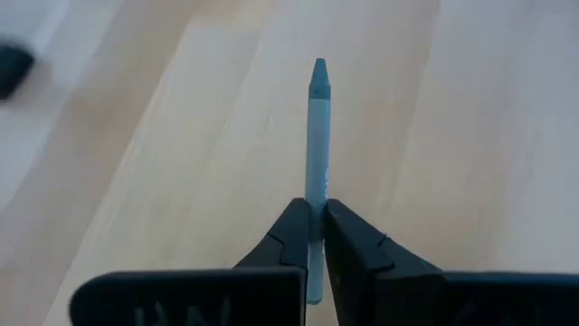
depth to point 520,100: 6 in.
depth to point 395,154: 6 in.
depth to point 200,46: 7 in.
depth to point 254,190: 6 in.
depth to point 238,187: 6 in.
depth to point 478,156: 6 in.
